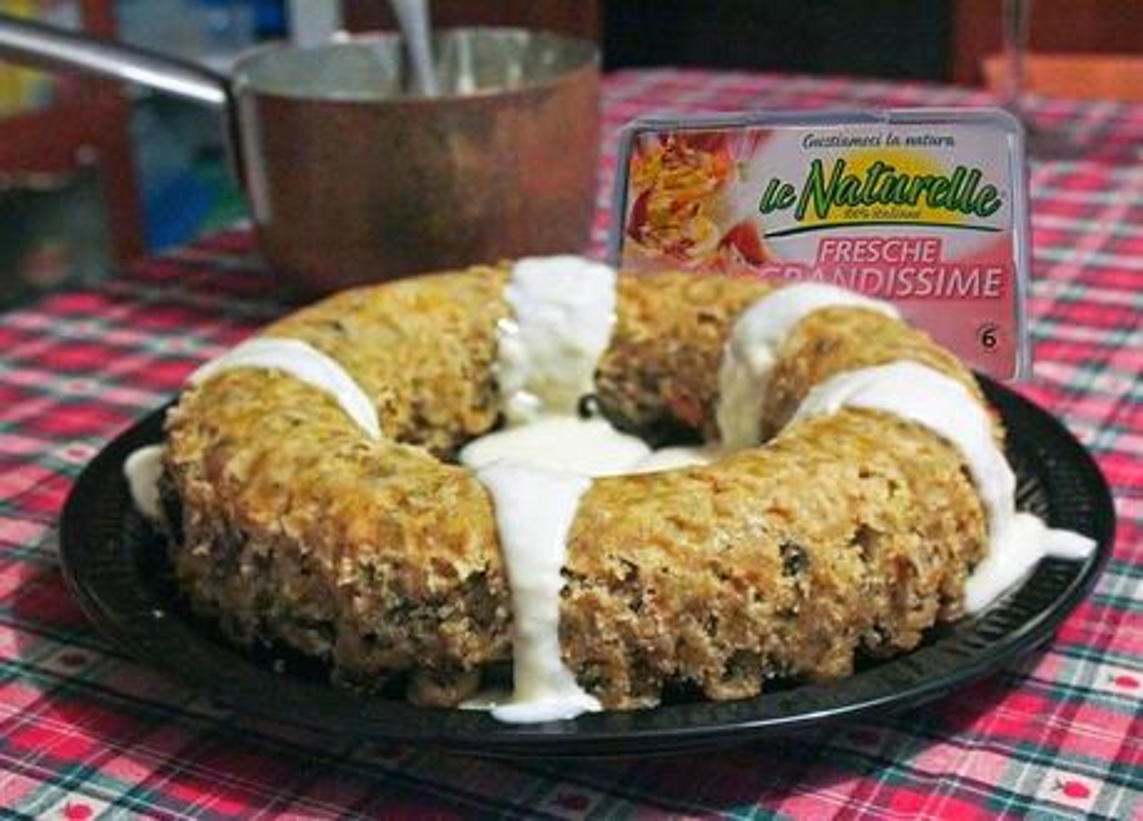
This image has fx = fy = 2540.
1. Report the depth value at the black plastic plate at pixel (307, 695). Use cm. Digits only.
76.3
2. What's the camera depth reading for the product label at pixel (842, 217)? Use cm. Digits only.
84.0
3. Is the spot at pixel (75, 682) at less than 200 centimetres from the camera?
Yes
4. Tell me the distance from the viewpoint to the spot at pixel (967, 319). Use cm. Digits only.
85.0
5. what depth is the spot at pixel (897, 394) at
Use cm. Digits only.
83.0
6. What depth does the camera see the spot at pixel (818, 255) at? Use cm. Digits only.
84.6
7. Can you estimate how far the spot at pixel (75, 682) is from the product label at pixel (842, 217)? Use cm. Digits only.
29.6
8. Between the black plastic plate at pixel (307, 695) and the spot at pixel (897, 394), how far is it? Use cm. Digits only.
21.7
